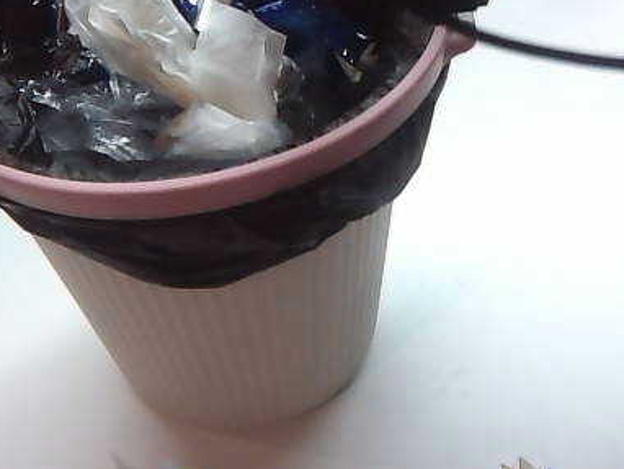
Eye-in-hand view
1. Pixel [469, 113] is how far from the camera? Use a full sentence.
Pixel [469, 113] has a depth from the camera of 66.7 centimetres.
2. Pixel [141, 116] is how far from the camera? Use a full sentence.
Pixel [141, 116] has a depth from the camera of 33.0 centimetres.
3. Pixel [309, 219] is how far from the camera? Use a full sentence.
Pixel [309, 219] has a depth from the camera of 28.9 centimetres.
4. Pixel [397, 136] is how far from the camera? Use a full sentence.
Pixel [397, 136] has a depth from the camera of 29.7 centimetres.
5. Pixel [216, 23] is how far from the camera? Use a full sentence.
Pixel [216, 23] has a depth from the camera of 33.5 centimetres.
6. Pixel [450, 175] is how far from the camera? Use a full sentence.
Pixel [450, 175] has a depth from the camera of 62.0 centimetres.
